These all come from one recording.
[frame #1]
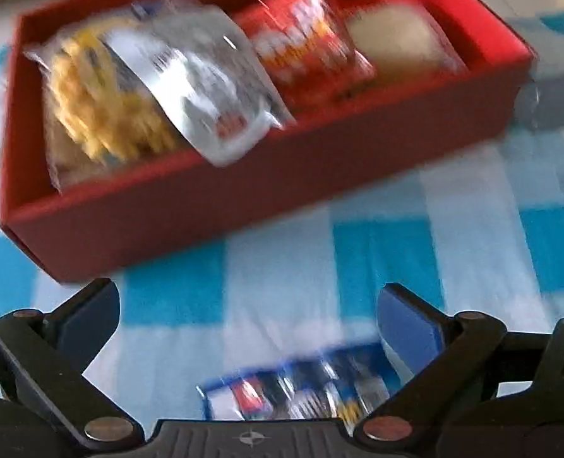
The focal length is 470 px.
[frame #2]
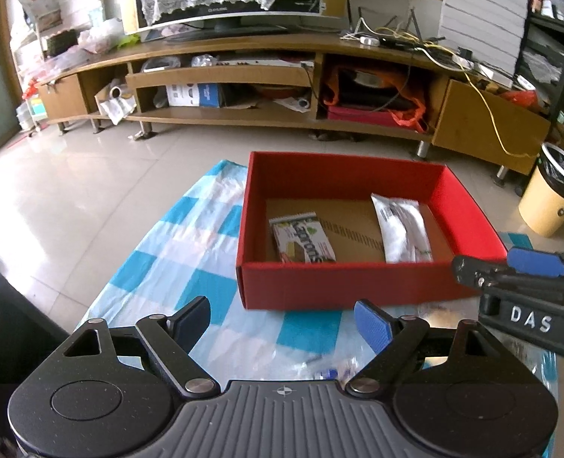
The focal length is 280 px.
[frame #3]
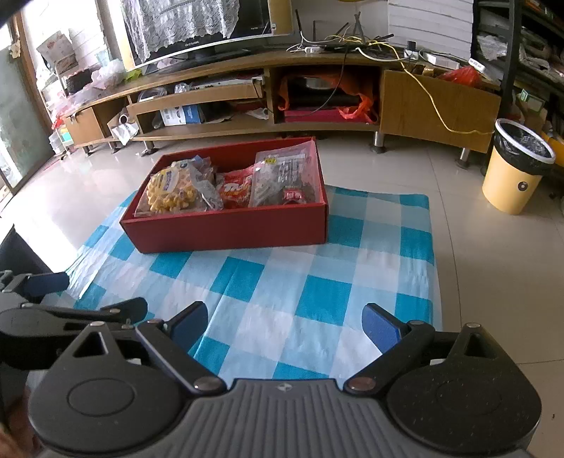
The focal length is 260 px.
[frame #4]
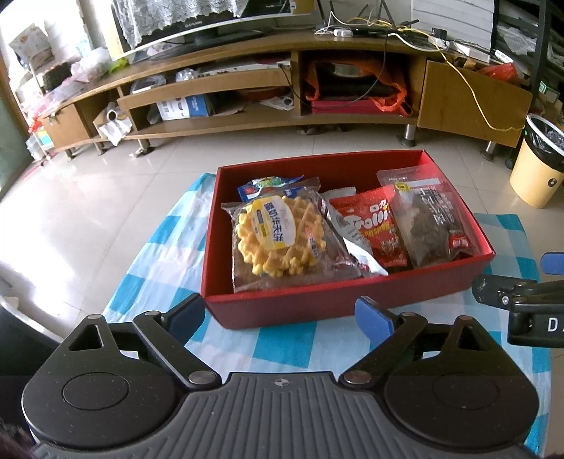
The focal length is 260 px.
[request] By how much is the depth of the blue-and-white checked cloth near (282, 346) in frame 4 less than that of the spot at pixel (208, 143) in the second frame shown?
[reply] 758 mm
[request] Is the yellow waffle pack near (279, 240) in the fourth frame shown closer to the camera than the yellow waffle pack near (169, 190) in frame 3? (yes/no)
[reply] Yes
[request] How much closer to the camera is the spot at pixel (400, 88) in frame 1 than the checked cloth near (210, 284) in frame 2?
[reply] 82 mm
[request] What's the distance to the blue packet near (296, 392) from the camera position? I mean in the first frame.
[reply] 200 mm
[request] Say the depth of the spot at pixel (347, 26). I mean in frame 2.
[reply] 879 mm
